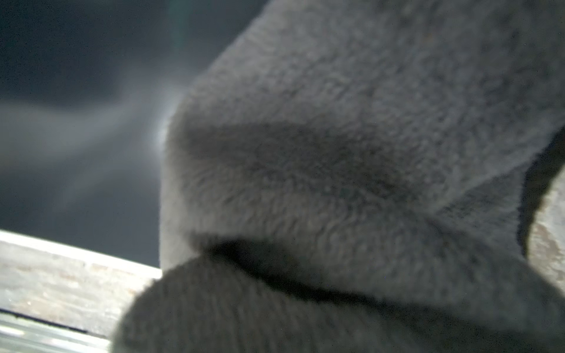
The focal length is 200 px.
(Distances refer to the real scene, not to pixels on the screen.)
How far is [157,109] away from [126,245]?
7.4 centimetres

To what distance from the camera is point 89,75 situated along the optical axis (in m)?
0.065

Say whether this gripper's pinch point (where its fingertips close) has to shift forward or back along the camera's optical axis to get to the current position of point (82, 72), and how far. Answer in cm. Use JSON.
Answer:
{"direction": "back", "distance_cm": 3.1}

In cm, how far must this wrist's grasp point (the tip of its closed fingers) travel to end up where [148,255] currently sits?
7.0

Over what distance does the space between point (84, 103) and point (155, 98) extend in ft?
0.086

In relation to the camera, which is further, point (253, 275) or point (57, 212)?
point (57, 212)

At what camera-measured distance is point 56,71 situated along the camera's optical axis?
65 millimetres

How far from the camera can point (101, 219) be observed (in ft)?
0.311

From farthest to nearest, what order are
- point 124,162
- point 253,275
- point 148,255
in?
point 148,255 → point 124,162 → point 253,275

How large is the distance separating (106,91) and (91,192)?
0.046 m

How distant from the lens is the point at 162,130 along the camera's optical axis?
0.237 feet

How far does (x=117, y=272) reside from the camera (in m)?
0.114

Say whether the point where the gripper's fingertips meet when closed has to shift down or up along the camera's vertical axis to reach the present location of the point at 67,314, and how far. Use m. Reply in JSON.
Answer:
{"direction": "down", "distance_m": 0.045}

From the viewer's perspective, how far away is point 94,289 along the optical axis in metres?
0.124

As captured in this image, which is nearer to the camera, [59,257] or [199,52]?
[199,52]

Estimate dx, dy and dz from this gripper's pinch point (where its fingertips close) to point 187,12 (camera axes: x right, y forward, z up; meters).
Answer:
(-0.026, -0.039, 0.094)

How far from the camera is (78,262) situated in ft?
0.368

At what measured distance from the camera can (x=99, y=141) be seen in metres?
0.076

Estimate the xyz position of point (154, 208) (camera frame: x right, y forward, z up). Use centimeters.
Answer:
(-5.5, 8.9, -1.4)

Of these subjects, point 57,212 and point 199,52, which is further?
point 57,212

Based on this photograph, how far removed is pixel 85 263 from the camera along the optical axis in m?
0.112

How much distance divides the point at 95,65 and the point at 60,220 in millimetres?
80

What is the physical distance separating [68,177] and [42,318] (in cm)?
15.2

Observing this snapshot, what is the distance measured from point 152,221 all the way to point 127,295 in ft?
0.229

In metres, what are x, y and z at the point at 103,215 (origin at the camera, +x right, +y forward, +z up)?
(-0.082, 0.093, -0.018)

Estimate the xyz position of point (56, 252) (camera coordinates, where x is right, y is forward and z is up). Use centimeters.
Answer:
(-12.2, 10.9, -4.0)

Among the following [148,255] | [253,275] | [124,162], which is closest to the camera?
[253,275]
